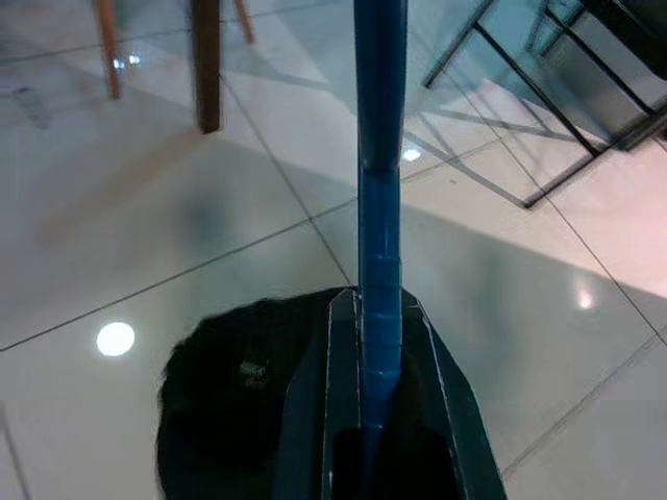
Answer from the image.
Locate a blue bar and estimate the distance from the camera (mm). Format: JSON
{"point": [378, 157], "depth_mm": 72}
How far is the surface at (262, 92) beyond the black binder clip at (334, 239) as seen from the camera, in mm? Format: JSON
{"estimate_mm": null}
